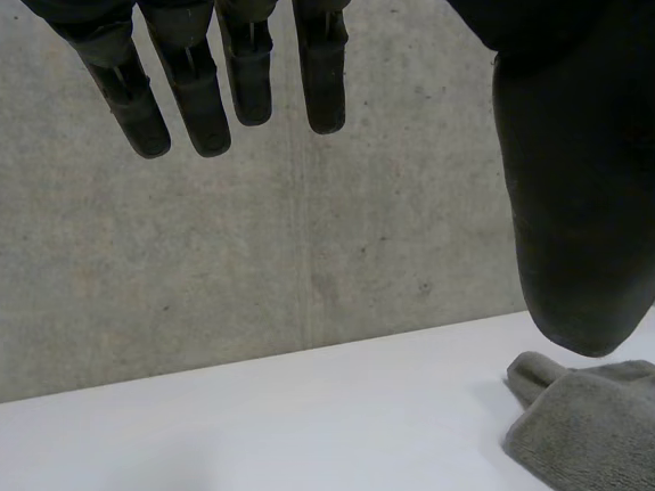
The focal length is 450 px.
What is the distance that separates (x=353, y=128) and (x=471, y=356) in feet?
1.296

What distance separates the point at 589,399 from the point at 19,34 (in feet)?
2.515

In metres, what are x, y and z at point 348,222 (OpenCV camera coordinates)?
(0.033, -0.036, 0.712)

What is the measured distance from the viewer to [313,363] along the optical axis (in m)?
0.675

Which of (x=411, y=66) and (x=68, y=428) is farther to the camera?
(x=411, y=66)

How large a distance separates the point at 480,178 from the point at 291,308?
0.392 m

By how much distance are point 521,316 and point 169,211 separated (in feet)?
2.100

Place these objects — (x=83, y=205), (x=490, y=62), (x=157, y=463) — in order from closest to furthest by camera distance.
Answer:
(x=157, y=463) < (x=83, y=205) < (x=490, y=62)

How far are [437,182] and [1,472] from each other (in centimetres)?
69.3

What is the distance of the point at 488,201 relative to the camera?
2.571 feet

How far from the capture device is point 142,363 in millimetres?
651

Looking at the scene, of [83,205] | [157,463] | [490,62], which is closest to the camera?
[157,463]

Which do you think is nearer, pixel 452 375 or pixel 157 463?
pixel 157 463

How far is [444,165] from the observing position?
747mm

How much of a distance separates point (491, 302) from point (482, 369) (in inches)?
8.19

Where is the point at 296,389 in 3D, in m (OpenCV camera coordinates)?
(-0.042, 0.197, 0.607)

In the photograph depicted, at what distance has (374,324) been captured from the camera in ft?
2.477

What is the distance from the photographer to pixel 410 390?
23.40 inches

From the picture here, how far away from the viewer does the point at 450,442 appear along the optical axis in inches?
19.19

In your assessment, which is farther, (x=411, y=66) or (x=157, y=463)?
(x=411, y=66)

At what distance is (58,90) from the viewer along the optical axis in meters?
0.567

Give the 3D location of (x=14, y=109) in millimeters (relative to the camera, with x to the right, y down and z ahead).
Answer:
(-387, -168, 556)

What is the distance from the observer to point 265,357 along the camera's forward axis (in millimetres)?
703
